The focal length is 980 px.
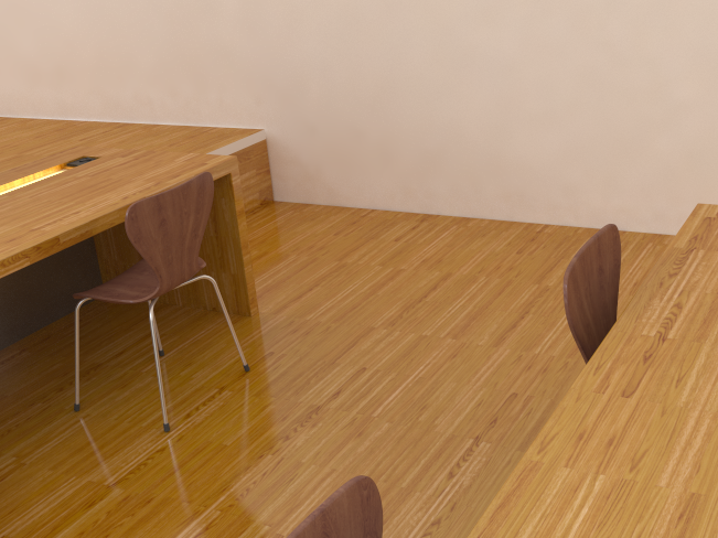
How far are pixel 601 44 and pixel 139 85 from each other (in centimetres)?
250

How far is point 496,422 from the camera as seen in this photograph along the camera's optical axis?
2.79 meters

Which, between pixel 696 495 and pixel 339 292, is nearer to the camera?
pixel 696 495

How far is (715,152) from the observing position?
12.8 feet

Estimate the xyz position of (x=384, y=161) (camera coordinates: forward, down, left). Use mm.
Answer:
(4669, -511, -122)

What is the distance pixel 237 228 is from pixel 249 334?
0.38m

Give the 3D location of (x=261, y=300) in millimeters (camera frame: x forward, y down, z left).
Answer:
(3814, 123, 375)

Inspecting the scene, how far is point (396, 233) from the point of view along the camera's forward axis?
174 inches

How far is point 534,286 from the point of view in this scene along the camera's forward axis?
3.70 meters

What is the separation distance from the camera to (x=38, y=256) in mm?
2751

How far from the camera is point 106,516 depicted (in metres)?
2.53

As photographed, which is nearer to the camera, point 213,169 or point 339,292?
point 213,169

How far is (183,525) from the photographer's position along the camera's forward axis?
2.47m

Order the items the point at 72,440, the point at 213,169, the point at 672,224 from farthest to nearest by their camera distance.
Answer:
the point at 672,224
the point at 213,169
the point at 72,440

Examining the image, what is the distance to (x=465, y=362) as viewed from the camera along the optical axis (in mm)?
3160

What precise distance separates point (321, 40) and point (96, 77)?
1462 mm

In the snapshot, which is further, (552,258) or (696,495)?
(552,258)

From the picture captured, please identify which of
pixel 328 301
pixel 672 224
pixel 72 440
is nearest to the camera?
pixel 72 440

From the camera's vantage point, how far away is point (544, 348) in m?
3.20

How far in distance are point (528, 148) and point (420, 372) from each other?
1.54m

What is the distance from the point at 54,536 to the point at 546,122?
2.67 m

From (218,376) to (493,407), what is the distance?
36.7 inches

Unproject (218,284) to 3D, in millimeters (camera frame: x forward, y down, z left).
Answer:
(3695, 61, 524)
